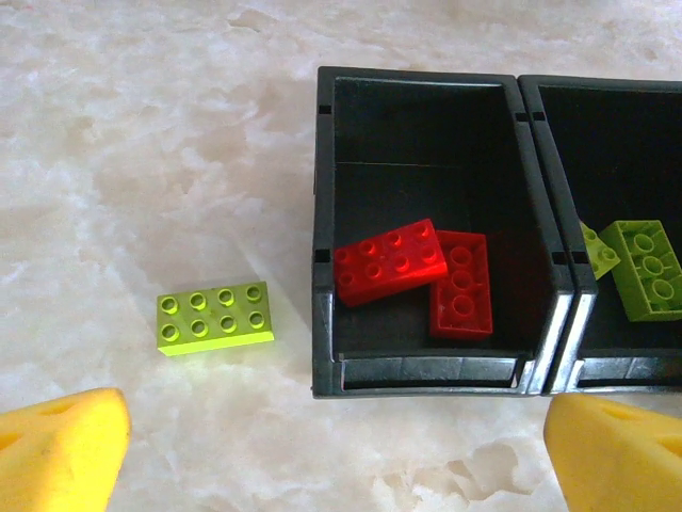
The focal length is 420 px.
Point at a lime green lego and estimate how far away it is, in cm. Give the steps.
Pixel: (226, 317)
Opposite edges: (156, 327), (268, 311)
Size in the image = √((268 − 156)² + (327 − 311)²) = 113 px
Physical size ≈ 6.3 cm
Distance from the camera = focal length × physical size / size in the image = 420 × 6.3 / 113 = 23.4 cm
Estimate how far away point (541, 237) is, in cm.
20.5
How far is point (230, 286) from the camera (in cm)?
24.6
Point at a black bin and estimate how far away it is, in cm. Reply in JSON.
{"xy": [416, 146], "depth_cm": 29.7}
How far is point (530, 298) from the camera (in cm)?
21.5
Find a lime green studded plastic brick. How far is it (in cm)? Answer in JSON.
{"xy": [604, 258], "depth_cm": 26.1}
